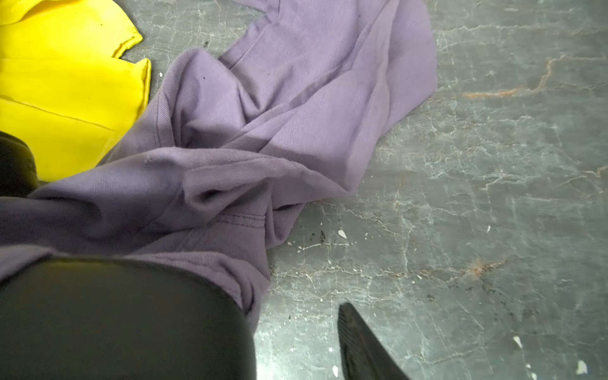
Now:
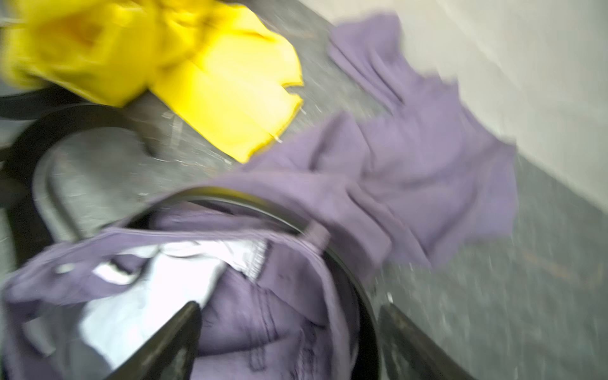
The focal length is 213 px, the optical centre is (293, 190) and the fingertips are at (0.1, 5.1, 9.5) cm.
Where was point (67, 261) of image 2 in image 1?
out of view
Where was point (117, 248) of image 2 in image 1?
out of view
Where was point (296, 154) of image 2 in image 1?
[146, 140]
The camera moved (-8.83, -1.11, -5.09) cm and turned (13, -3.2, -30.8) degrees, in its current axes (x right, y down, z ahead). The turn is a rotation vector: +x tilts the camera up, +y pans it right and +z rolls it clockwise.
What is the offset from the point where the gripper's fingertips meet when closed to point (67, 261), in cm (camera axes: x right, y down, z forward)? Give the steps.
Match in image 1: out of view, so can't triangulate
Depth by eye ≈ 16.0 cm
Right of the camera ≈ -17.0 cm
Down from the camera ≈ 5.0 cm
Offset = (right, down, depth) - fingertips = (-17.0, 5.0, 16.0) - (0.1, 5.1, 9.5) = (-17.1, -0.1, 6.5) cm
Would the fingertips close on that exact spot? no
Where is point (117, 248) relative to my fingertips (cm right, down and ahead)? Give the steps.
Match in image 1: out of view, so can't triangulate
Depth by eye ≈ 16.6 cm
Right of the camera ≈ -13.7 cm
Down from the camera ≈ 4.3 cm
Offset = (right, down, depth) - fingertips = (-13.7, 4.3, 16.6) - (0.1, 5.1, 9.5) = (-13.8, -0.8, 7.1) cm
Would the fingertips close on that exact spot? no
